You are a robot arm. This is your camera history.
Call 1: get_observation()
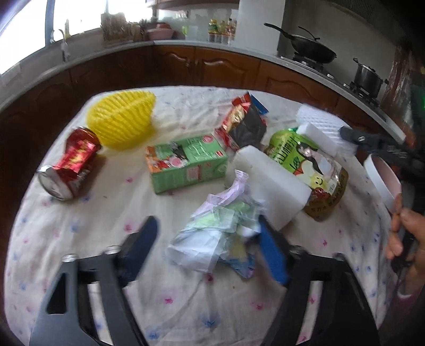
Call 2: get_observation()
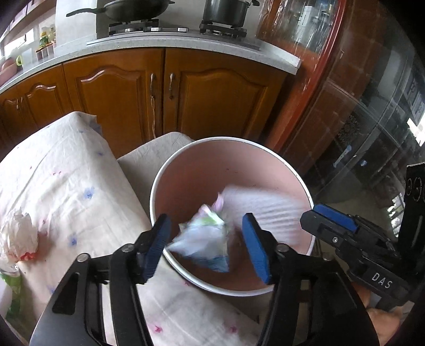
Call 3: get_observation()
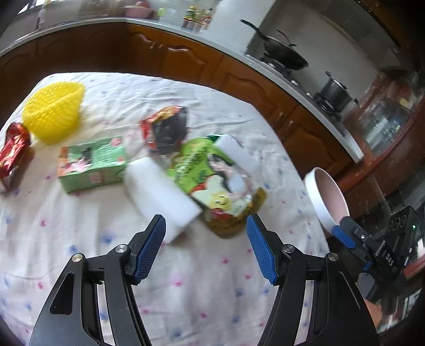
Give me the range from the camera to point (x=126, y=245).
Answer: approximately 7.3 centimetres
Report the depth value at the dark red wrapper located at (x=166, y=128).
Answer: approximately 18.2 centimetres
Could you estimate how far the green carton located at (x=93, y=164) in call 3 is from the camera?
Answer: approximately 14.7 centimetres
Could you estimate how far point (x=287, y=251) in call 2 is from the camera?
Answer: approximately 7.0 centimetres
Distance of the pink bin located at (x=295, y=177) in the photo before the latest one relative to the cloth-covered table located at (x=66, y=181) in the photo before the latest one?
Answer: approximately 32.0 centimetres
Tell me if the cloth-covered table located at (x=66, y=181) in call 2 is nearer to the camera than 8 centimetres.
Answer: no
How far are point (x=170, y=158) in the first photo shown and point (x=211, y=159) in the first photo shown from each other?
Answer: approximately 4.4 centimetres
